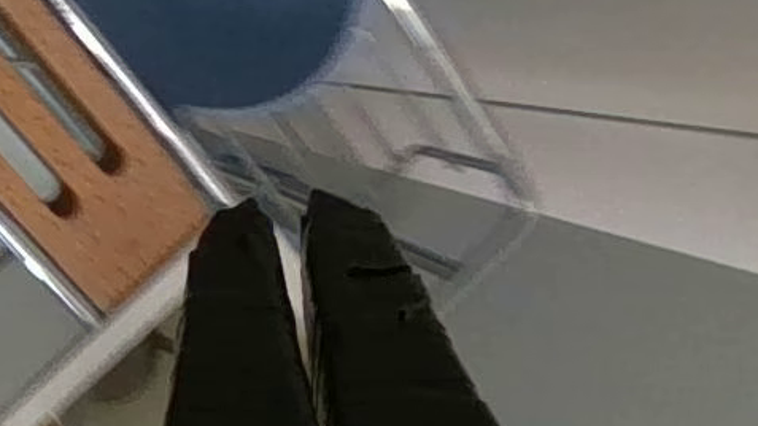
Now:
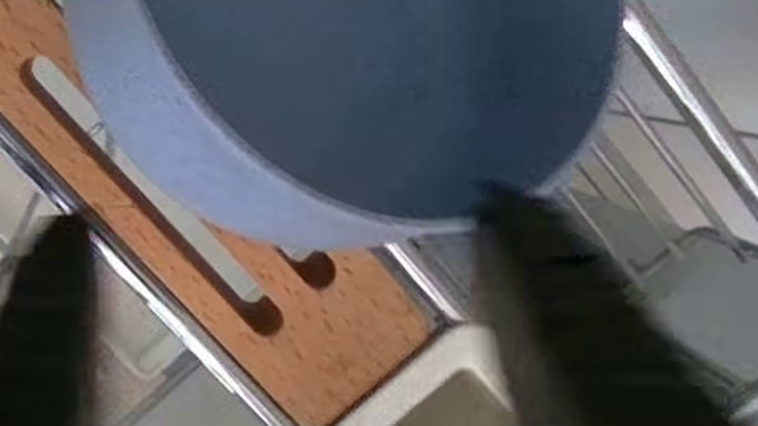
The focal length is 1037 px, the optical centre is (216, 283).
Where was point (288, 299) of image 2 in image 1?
[85, 185]
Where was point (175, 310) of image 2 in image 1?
out of view
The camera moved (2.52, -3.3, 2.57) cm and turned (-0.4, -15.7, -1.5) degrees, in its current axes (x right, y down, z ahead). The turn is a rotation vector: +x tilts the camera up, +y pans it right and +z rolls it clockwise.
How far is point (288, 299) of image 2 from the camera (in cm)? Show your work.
Same point in image 1: (85, 185)
Lens distortion: small
Without the rotation = (85, 185) rotated by (0.4, 15.7, 1.5) degrees = (374, 178)
Disparity in y = 178 - 299 = -121 px
Pixels from centre = 178 - 283 = -105 px
Depth = (focal length * move down - pixels from centre * move ahead) / disparity = (1037 * (-3.3) - (-105) * 2.57) / (-121) = (-3422.1 - (-269.85)) / (-121) = -3152.25 / (-121) = 26.1 cm
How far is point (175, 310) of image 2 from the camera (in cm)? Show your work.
Same point in image 1: out of view, so can't triangulate
Depth: about 25.5 cm
